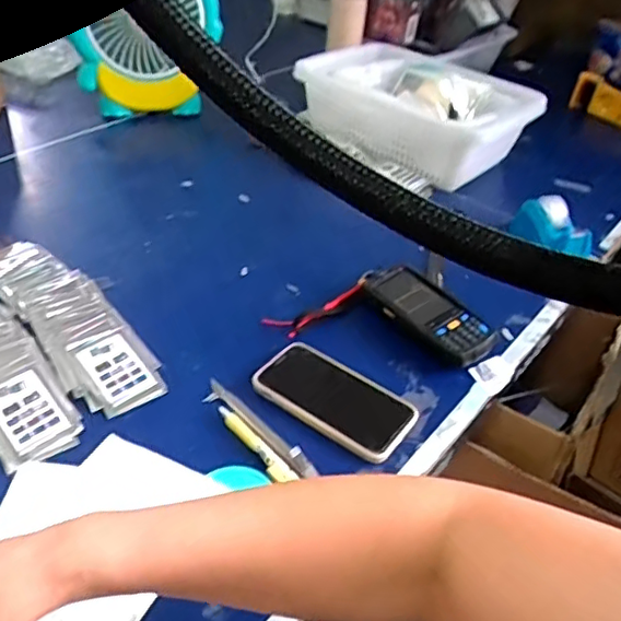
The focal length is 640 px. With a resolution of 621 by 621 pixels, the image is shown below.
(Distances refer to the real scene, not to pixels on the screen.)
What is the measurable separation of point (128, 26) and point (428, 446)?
86.9 cm

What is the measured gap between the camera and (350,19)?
123.8 centimetres

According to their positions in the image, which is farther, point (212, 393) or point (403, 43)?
point (403, 43)

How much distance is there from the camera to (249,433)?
58.1 centimetres

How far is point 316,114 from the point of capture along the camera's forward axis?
1081 mm

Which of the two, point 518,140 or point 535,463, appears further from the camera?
point 518,140

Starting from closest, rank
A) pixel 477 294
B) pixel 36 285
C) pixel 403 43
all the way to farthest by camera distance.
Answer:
pixel 36 285
pixel 477 294
pixel 403 43

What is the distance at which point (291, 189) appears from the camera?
98.9 centimetres

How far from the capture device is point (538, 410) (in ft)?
3.699

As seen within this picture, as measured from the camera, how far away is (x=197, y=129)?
3.735 feet

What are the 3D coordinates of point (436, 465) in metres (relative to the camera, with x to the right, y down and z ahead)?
(0.118, 0.144, 0.600)

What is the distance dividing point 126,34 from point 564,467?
95.4 centimetres

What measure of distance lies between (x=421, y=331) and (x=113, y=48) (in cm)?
74.5

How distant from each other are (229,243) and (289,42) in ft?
3.518

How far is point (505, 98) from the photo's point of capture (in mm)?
1095

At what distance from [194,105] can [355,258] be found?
499 millimetres

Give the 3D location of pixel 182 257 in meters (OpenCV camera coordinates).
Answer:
(-0.160, -0.066, 0.800)

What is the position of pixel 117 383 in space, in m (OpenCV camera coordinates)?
(-0.183, 0.069, 0.611)

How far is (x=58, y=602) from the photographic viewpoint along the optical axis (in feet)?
1.062

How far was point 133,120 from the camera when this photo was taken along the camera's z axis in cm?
113.5

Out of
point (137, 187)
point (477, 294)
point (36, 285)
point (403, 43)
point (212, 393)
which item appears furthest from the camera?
point (403, 43)

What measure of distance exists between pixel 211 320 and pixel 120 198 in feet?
1.007

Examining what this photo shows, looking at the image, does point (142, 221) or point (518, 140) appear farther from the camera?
point (518, 140)
